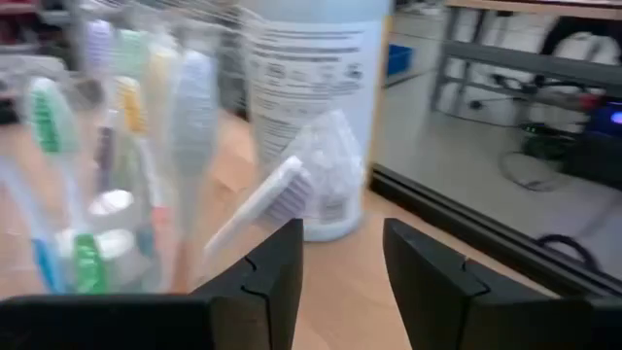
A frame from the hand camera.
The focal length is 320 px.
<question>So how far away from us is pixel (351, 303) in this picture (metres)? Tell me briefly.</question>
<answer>The depth of pixel (351, 303) is 0.24 m.</answer>
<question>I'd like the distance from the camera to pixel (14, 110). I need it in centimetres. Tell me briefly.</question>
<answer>Pixel (14, 110) has a depth from the camera of 48 cm.</answer>
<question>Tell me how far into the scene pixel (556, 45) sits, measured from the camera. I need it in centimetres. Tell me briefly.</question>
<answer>In this image, the depth of pixel (556, 45) is roughly 207 cm.</answer>
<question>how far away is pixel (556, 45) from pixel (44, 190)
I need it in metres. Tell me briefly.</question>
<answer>Straight-line distance, pixel (44, 190) to pixel (556, 45): 2.73 m.</answer>
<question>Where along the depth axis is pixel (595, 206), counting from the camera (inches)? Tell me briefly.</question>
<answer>From the lens, pixel (595, 206) is about 63 in away.</answer>
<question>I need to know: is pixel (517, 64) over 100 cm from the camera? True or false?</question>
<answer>true</answer>
